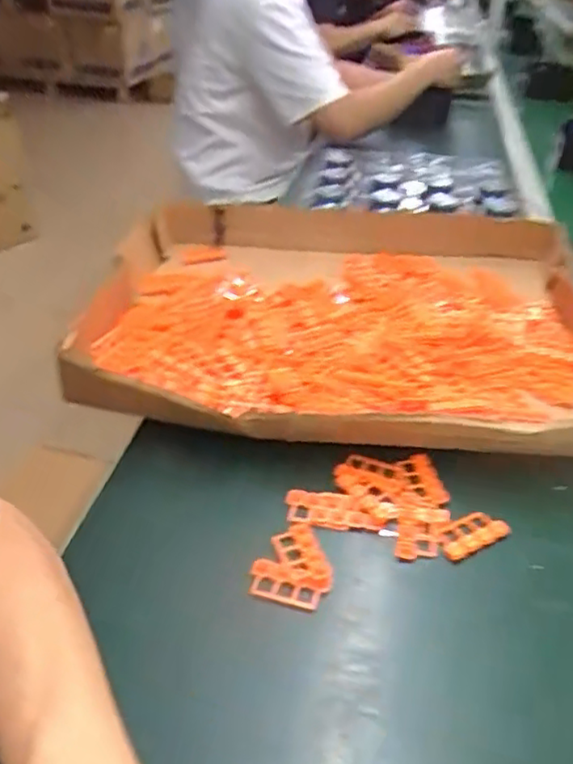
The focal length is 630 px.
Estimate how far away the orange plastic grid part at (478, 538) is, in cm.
46.9
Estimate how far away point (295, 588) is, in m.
0.427
